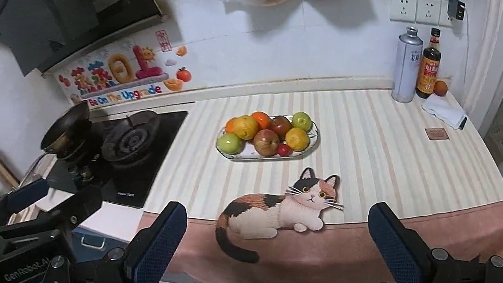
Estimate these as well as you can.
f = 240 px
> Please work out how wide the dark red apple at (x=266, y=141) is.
0.062 m
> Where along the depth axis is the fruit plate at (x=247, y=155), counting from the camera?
0.613 m
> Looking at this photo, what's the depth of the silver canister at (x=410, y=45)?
0.556 m
